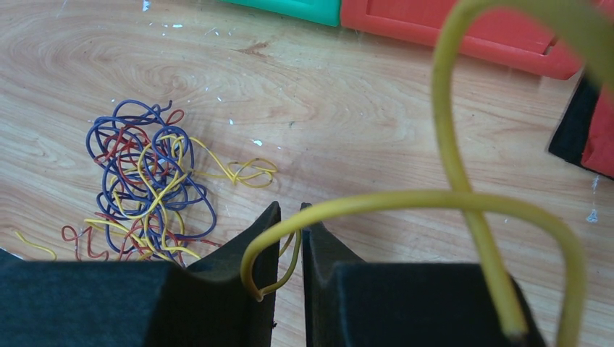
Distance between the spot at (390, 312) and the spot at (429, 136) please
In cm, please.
The spot at (429, 136) lies at a distance from the spot at (390, 312) of about 16.9 centimeters.
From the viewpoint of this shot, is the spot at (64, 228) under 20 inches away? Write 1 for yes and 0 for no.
1
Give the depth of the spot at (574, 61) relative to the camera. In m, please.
The spot at (574, 61) sits 0.140 meters from the camera.
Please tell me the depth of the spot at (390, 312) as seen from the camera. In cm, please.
From where the picture was taken, the spot at (390, 312) is about 3.1 centimeters away.
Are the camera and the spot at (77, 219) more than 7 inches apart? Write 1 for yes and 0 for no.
1
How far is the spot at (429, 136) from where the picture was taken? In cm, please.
Measured from the camera, the spot at (429, 136) is 18.3 centimeters away.
